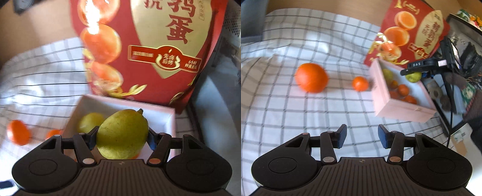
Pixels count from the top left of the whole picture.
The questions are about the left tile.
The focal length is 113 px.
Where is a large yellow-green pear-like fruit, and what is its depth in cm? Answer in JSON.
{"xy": [122, 134], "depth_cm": 9.8}
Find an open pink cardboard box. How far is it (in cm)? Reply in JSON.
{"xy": [171, 119], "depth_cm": 20.3}
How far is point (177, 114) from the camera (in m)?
0.26
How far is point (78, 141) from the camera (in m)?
0.08
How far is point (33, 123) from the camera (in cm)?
26.4
